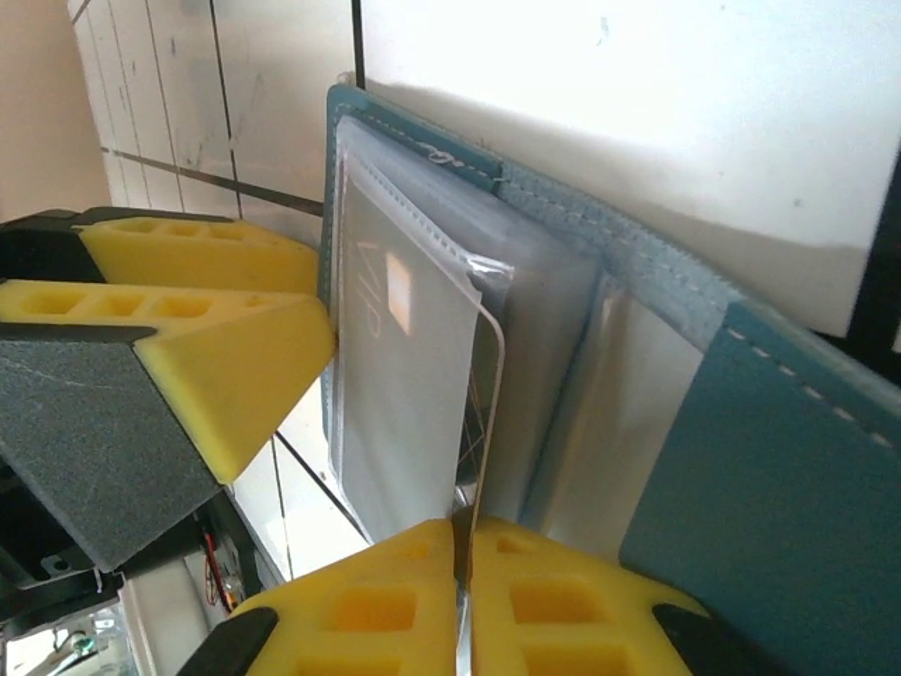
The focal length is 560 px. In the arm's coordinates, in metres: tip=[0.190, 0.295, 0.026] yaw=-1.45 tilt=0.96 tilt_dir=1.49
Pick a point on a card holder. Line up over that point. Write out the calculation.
Card holder: pixel (789, 479)
Spot straight below the gripper: (534, 514)
Offset right in the picture ≈ 0.044 m
Offset up in the picture ≈ 0.031 m
Picture right, in the arm's axes = (cos(yaw), sin(yaw)) = (cos(-1.45), sin(-1.45)) = (0.121, -0.993)
Picture up, in the arm's axes = (-sin(yaw), cos(yaw)) = (0.993, 0.121)
Move = offset right × picture right + offset up × picture up = 0.044 × (0.121, -0.993) + 0.031 × (0.993, 0.121) = (0.036, -0.040) m
Goal = tip + move = (0.190, 0.295) + (0.036, -0.040) = (0.226, 0.255) m
Distance to move = √(0.036² + (-0.040)²) = 0.054 m
Lined up already (within 0.02 m)? 0.054 ≥ 0.02, so no
